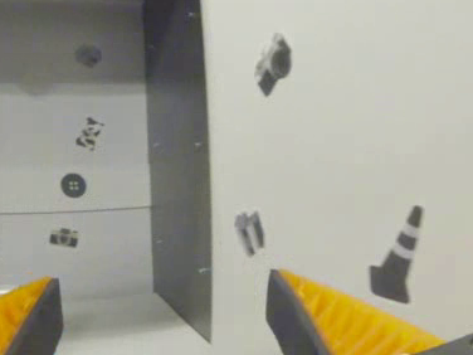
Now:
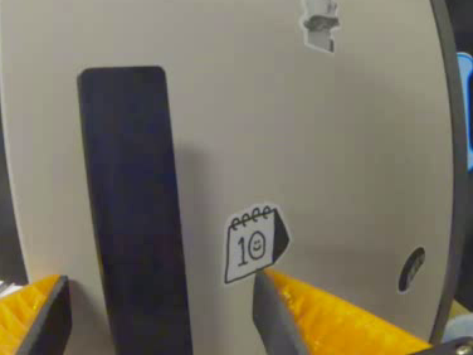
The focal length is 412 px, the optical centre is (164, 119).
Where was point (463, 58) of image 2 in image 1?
hidden
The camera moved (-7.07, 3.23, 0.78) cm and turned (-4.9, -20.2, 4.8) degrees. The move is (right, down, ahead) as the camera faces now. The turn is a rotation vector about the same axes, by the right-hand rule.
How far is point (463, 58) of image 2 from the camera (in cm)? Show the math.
In image 1: hidden, so can't triangulate
Depth ≈ 76.2 cm
